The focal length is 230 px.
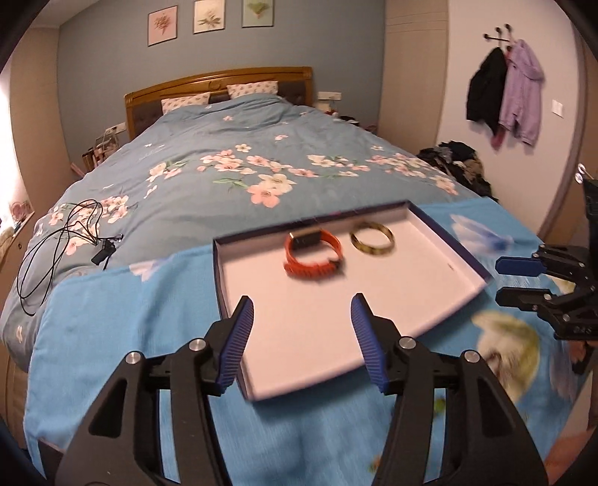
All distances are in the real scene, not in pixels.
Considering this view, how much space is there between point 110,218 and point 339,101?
7.645 ft

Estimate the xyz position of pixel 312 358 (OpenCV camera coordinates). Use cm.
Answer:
(0.9, 10.1, 18.0)

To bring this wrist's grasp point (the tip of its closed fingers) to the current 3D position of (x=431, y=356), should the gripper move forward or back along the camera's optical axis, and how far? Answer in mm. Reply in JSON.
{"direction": "back", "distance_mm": 67}

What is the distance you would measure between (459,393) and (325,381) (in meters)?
0.136

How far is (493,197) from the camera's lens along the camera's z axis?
3.806 ft

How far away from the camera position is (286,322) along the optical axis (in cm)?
20.8

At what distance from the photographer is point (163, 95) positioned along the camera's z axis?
1.462 m

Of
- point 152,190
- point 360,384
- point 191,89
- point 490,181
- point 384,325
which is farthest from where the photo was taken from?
point 191,89

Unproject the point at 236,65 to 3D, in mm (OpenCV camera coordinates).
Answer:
(-601, -1597, 1591)

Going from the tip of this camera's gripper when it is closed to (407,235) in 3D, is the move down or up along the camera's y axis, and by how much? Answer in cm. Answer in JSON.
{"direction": "up", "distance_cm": 4.2}

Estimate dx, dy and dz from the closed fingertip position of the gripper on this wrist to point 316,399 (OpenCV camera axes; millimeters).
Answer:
(12, 91, 21)

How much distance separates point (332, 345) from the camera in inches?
7.48

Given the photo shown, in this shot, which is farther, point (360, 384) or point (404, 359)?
point (360, 384)

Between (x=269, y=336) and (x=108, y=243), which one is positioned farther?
(x=108, y=243)

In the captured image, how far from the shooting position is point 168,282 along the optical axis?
231 millimetres

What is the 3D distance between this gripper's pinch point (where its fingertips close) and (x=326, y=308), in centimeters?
9.9

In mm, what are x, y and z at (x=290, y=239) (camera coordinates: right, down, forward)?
(-13, -2, 267)

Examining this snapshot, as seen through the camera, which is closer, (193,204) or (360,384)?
(360,384)

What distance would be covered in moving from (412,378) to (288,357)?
145 millimetres

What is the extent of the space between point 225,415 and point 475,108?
188.2 cm

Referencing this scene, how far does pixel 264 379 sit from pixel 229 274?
4.98 inches

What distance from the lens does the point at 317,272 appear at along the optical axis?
0.797ft

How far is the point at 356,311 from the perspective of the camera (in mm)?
107

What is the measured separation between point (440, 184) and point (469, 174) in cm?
92.9

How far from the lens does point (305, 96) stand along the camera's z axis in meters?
1.882

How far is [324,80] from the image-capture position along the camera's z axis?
190.7 cm

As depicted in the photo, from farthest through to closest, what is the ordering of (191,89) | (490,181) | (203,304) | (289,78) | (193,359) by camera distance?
1. (289,78)
2. (191,89)
3. (490,181)
4. (203,304)
5. (193,359)
